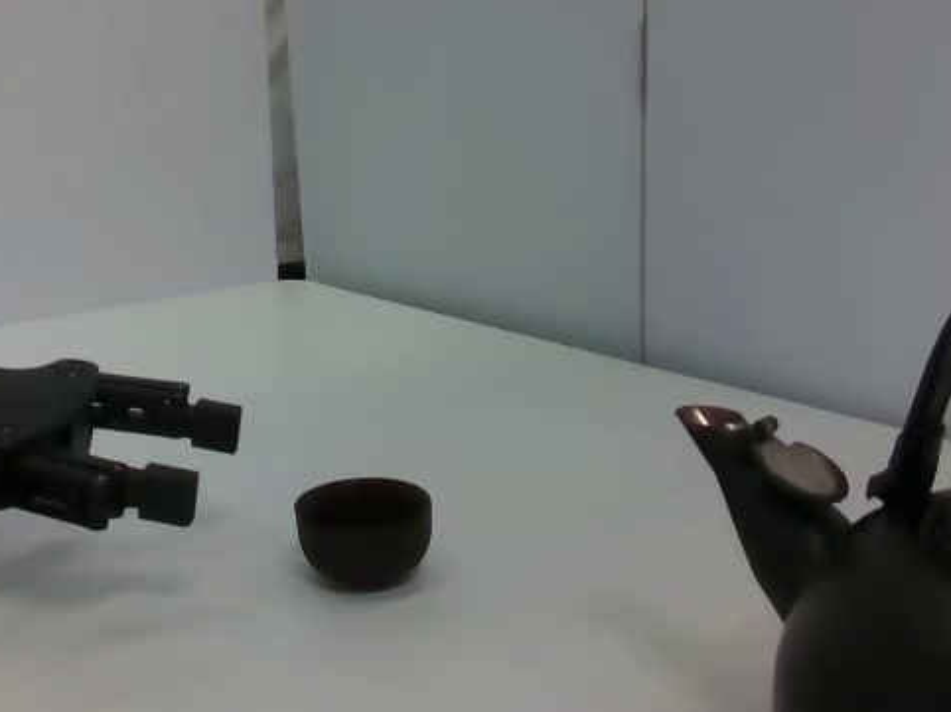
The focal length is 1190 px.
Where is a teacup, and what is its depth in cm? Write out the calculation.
Position in the image: (364, 529)
Endpoints: (298, 535), (431, 535)
Apparent size = 431 - 298 = 133 px
Actual size ≈ 4.8 cm
Distance = focal length × actual size / apparent size = 1190 × 4.8 / 133 = 42.9 cm
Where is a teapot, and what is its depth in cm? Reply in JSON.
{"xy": [873, 630], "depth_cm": 25.3}
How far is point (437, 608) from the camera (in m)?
0.422
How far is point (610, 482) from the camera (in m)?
0.538
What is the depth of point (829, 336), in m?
0.627
